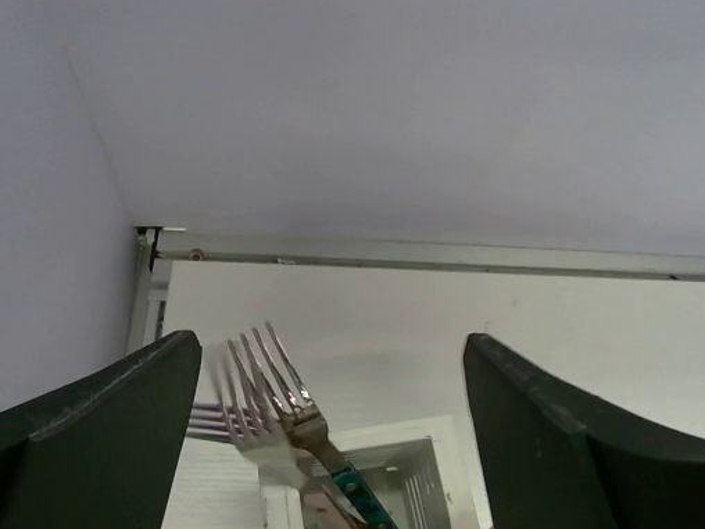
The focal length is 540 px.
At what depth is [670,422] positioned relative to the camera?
1.461ft

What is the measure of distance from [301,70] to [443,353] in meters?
0.25

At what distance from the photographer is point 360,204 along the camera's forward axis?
45.1 cm

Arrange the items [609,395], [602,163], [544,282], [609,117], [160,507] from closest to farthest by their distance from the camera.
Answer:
[160,507] → [609,117] → [602,163] → [609,395] → [544,282]

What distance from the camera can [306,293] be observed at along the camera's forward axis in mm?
460

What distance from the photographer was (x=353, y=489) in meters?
0.29

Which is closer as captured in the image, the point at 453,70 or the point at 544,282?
the point at 453,70

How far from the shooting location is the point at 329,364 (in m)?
0.43

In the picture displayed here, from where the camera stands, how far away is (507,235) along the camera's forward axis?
49.8 cm

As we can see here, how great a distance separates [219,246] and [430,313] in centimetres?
19.3

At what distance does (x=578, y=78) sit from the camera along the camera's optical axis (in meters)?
0.34

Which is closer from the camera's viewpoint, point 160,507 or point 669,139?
point 160,507

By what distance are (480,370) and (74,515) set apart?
0.296ft

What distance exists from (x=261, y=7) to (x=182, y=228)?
23.8cm

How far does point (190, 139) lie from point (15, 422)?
1.049 ft

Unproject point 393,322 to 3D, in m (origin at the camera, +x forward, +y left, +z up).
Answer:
(0.458, -0.034, -0.049)

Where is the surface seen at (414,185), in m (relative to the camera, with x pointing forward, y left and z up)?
(0.429, -0.048, 0.062)

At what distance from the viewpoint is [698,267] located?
1.733 feet

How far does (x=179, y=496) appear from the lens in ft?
1.23

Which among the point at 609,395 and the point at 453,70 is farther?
the point at 609,395

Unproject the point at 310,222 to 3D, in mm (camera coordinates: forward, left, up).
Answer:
(473, 37, 36)

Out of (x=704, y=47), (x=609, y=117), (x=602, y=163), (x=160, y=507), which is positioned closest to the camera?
(x=160, y=507)

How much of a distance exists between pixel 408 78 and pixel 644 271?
33.0 centimetres
